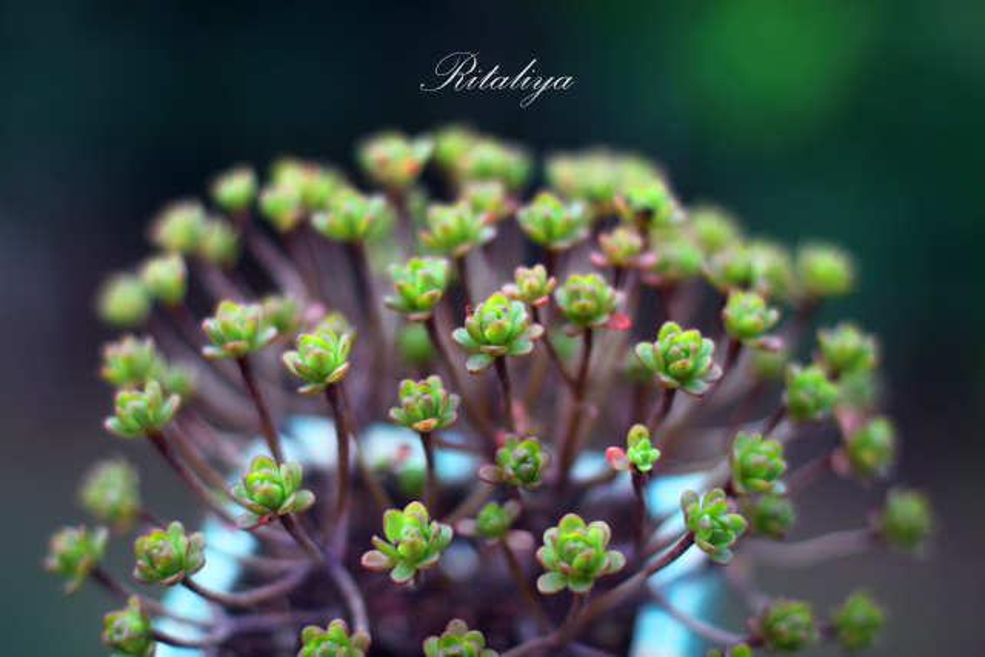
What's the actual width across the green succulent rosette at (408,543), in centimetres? I'd estimate 1.3 centimeters.
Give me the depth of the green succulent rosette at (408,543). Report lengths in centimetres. 23.6 centimeters from the camera.
